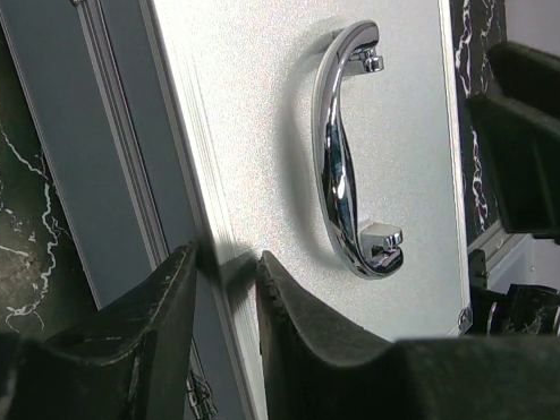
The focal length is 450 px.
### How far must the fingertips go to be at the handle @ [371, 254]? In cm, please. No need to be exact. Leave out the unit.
6

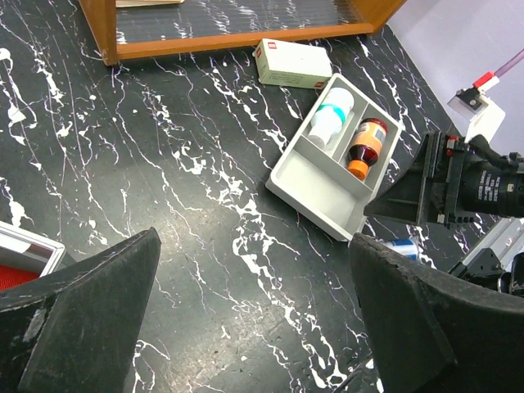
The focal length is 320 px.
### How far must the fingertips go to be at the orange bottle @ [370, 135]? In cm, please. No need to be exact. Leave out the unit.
38

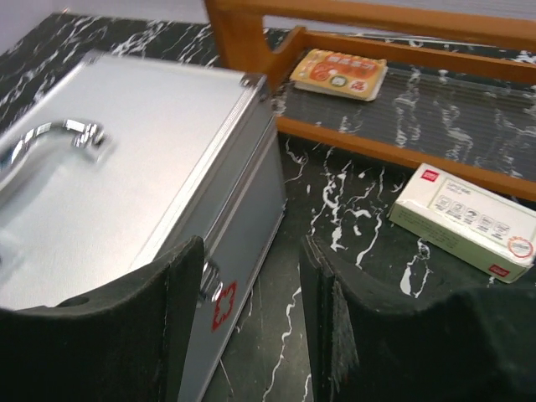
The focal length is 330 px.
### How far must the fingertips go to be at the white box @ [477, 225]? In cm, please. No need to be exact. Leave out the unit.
22

